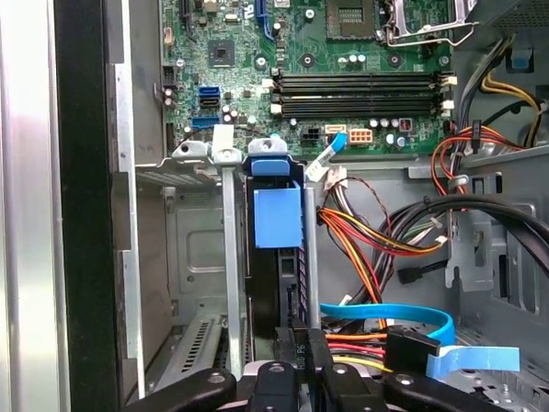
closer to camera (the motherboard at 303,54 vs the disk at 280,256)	disk
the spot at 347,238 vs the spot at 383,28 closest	spot at 347,238
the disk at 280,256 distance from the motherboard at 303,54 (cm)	20.2
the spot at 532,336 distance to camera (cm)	23.1
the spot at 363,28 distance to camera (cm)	30.3
